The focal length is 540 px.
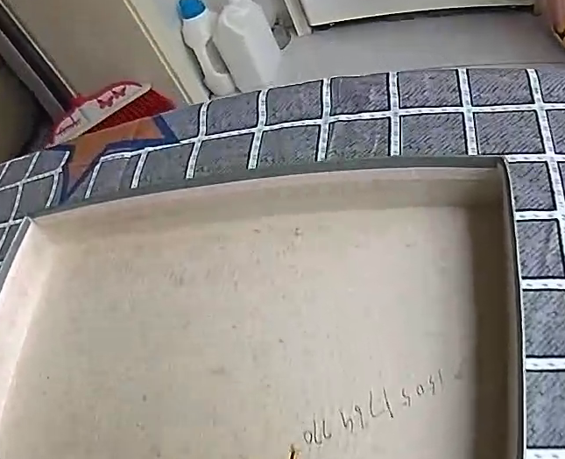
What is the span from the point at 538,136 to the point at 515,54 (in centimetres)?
103.2

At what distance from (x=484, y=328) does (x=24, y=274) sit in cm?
28.0

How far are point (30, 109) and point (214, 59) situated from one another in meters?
0.507

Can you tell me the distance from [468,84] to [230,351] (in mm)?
213

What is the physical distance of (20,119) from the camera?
1.301 m

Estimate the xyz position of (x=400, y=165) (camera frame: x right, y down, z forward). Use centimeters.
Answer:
(5.6, -3.2, 25.5)

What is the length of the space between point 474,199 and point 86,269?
0.235m

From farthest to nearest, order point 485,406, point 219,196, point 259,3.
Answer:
point 259,3, point 219,196, point 485,406

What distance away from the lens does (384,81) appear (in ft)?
1.089

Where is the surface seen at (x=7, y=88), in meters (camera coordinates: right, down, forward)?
(-0.697, -0.401, 1.241)

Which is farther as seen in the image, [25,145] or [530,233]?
[25,145]

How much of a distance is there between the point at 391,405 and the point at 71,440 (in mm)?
170

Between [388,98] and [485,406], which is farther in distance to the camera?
[388,98]

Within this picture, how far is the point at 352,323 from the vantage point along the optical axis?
0.794 feet

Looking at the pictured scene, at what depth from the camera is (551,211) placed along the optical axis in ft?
0.812

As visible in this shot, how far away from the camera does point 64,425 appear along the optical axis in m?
0.264

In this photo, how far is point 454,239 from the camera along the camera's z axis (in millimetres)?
253

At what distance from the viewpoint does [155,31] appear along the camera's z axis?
117.3 centimetres

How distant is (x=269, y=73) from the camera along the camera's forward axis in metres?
1.343

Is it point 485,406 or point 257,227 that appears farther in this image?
point 257,227

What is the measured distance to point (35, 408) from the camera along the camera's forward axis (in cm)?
28.0

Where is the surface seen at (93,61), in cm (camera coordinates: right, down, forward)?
(-42.2, -40.2, 114.4)

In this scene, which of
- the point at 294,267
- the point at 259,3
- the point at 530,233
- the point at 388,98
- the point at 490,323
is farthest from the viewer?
the point at 259,3
